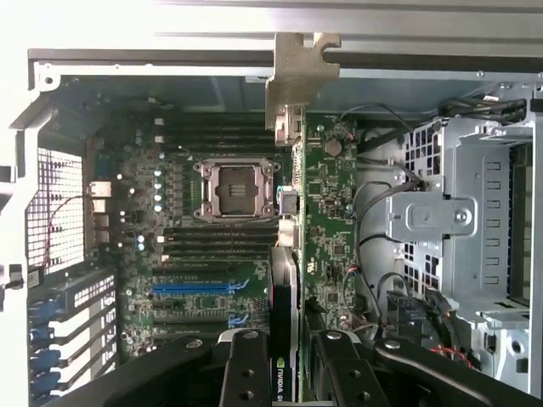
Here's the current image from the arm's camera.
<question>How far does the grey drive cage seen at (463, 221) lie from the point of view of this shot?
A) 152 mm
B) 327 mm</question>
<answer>B</answer>
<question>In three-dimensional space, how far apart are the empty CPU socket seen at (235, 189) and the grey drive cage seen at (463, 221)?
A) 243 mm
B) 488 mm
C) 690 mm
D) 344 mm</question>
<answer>A</answer>
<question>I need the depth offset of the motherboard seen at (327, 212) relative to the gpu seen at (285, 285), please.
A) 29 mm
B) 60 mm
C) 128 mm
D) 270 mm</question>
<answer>D</answer>
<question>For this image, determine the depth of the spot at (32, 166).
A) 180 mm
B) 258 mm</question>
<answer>B</answer>
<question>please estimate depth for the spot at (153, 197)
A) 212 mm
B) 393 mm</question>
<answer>B</answer>
